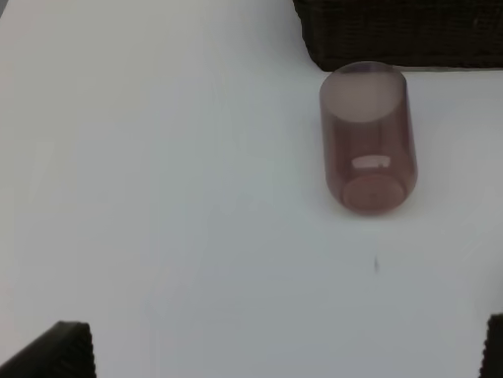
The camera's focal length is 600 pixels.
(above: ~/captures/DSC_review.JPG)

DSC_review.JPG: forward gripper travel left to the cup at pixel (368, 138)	27.6 centimeters
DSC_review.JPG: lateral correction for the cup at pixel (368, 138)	right: 6.2 centimeters
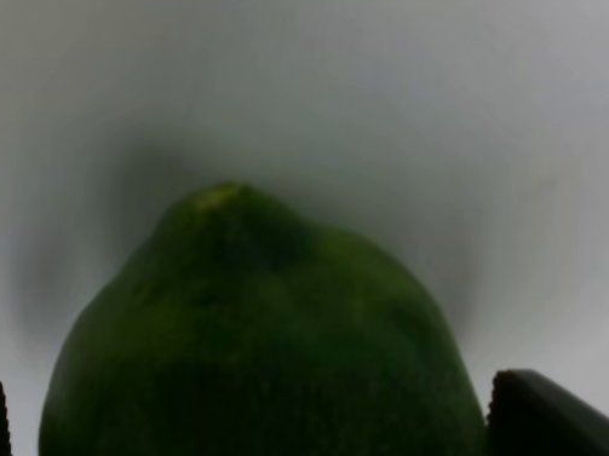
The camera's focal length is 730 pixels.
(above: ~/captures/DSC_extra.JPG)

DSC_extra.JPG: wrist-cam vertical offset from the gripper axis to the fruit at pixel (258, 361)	up: 2.4 centimeters
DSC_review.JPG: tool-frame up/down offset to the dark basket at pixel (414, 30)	up: 0.8 centimeters
